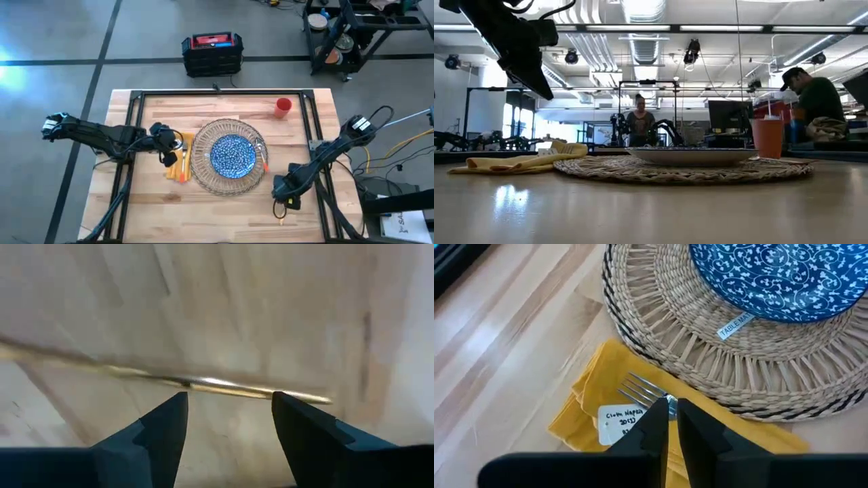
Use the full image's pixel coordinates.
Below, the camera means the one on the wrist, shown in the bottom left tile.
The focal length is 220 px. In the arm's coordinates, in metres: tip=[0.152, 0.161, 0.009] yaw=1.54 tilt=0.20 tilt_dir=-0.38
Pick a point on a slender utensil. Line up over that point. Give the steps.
Slender utensil: at (203, 382)
Where the gripper would land: (237, 390)
Error right in the picture ≈ -0.018 m
Error up in the picture ≈ 0.004 m
Picture right, in the arm's axes = (cos(yaw), sin(yaw)) = (cos(1.54), sin(1.54)) = (0.031, 1.000)
Picture up, in the arm's axes = (-sin(yaw), cos(yaw)) = (-1.000, 0.031)
Move = error right × picture right + error up × picture up = -0.018 × (0.031, 1.000) + 0.004 × (-1.000, 0.031) = (-0.005, -0.018) m
Target = tip + move = (0.152, 0.161) + (-0.005, -0.018) = (0.147, 0.143) m
Distance to move = √((-0.005)² + (-0.018)²) = 0.019 m
Lined up before moving (within 0.02 m)? 0.019 < 0.02, so yes
